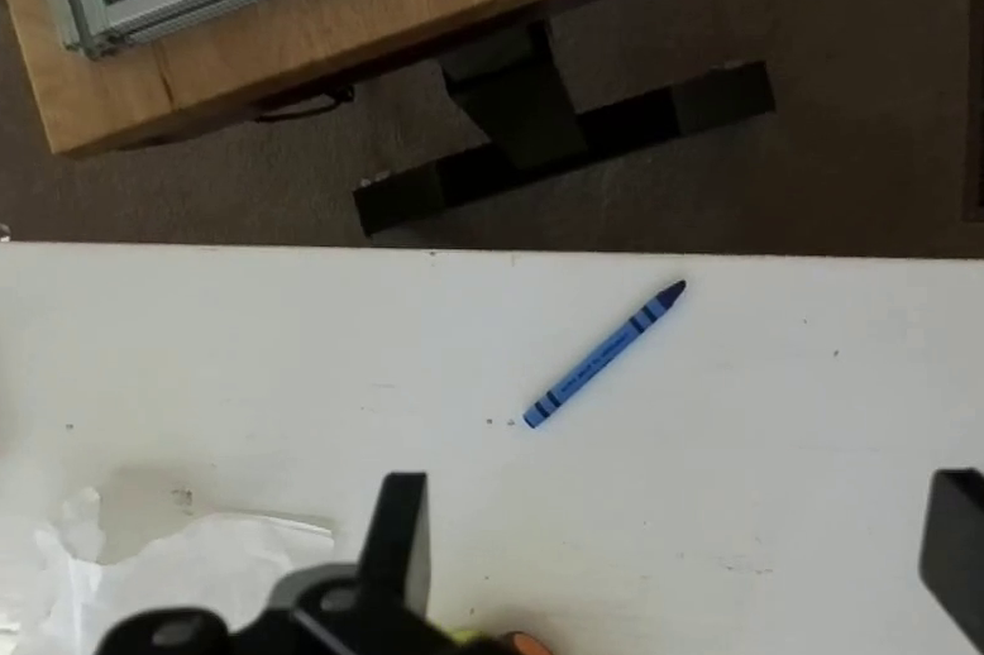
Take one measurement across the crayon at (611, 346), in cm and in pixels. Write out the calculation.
Physical size ≈ 8.7 cm
Endpoints: (525, 424), (684, 282)
Size in pixels = √((684 - 525)² + (424 - 282)²) = 213 px
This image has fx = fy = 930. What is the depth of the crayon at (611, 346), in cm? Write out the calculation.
Distance = focal length · physical size / size in pixels = 930 · 8.7 / 213 = 38.0 cm
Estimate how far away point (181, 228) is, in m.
1.44
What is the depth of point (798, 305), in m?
0.37
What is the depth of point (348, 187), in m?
1.38
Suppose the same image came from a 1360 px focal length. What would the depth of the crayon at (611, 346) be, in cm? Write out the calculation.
Distance = focal length · physical size / size in pixels = 1360 · 8.7 / 213 = 55.5 cm
